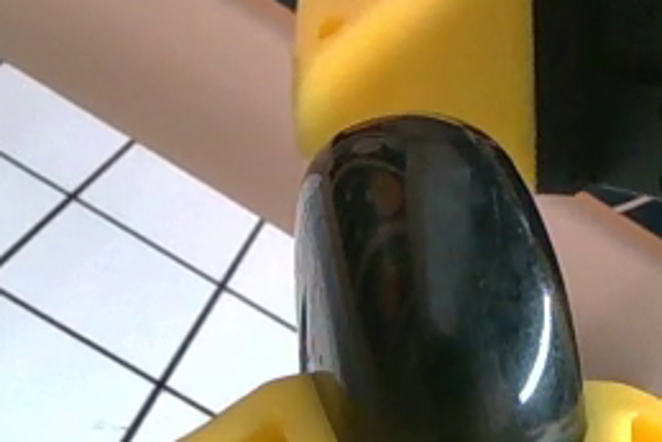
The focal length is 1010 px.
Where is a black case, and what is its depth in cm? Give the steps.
Pixel: (440, 402)
Edges: (323, 411), (580, 364)
Size in the image = √((580 − 323)² + (411 − 364)²) = 261 px
Physical size ≈ 2.0 cm
Depth = focal length × physical size ÷ size in the image = 1010 × 2.0 ÷ 261 = 7.7 cm
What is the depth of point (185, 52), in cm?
72.7
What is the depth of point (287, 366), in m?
0.56
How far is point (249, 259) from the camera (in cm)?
62.6
